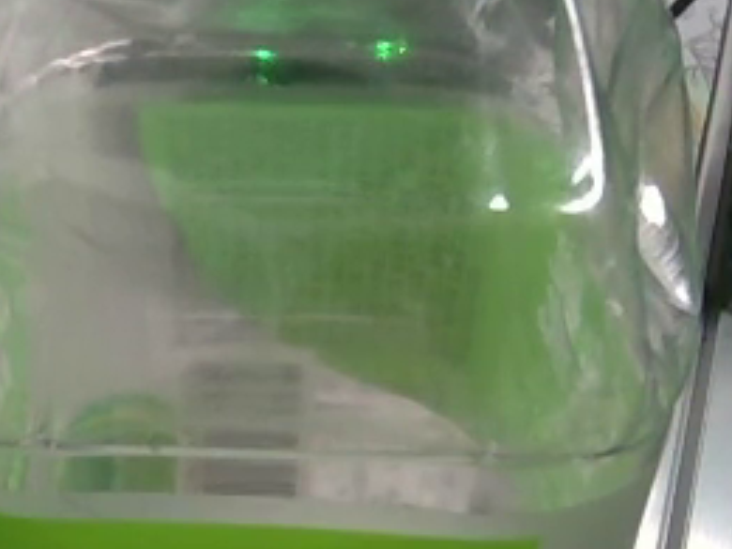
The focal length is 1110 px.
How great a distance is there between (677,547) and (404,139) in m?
0.362

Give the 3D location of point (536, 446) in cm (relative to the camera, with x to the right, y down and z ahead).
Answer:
(1.1, 1.1, 7.1)

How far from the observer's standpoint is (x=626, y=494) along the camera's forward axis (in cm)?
7.5

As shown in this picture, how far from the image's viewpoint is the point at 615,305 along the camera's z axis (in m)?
0.073

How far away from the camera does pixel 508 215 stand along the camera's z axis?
7.2 cm

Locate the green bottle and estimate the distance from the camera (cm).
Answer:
[274,356], 6.9 cm

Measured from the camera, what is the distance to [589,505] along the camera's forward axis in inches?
2.83

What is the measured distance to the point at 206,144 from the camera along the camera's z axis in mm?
72

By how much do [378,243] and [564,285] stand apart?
1.2cm

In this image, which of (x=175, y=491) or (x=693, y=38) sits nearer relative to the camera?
(x=175, y=491)

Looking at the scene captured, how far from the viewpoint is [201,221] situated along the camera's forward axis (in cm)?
7.1

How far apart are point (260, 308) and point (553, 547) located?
25 mm

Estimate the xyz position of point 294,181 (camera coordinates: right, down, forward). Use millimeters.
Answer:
(-5, -6, 72)

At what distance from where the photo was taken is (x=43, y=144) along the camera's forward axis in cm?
7.3

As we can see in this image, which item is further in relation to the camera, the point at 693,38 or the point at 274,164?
the point at 693,38

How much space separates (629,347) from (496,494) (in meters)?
0.013

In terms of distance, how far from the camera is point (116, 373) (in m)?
0.068
